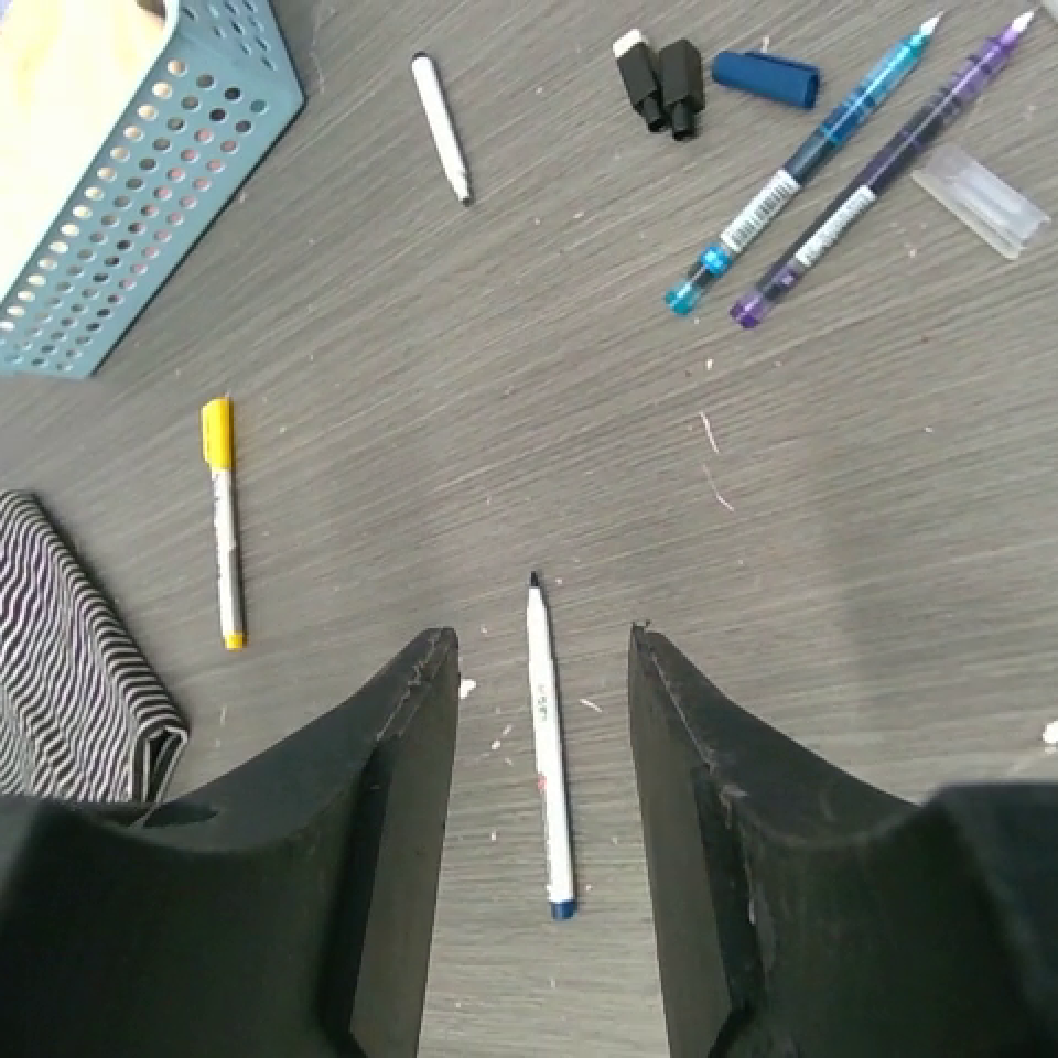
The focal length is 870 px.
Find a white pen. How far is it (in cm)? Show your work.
Pixel: (538, 622)
Edges: (534, 573), (563, 918)
Size in pixels = sqrt((563 - 534)^2 + (918 - 573)^2) = 346 px
Physical size ≈ 13.5 cm
Distance = focal length * physical size / size in pixels = 870 * 13.5 / 346 = 33.9 cm
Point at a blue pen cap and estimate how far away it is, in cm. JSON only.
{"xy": [776, 78], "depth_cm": 29.3}
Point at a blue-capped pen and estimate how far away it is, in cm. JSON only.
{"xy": [840, 122], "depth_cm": 28.1}
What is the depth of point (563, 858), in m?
0.34
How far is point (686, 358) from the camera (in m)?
0.32
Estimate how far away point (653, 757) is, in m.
0.11
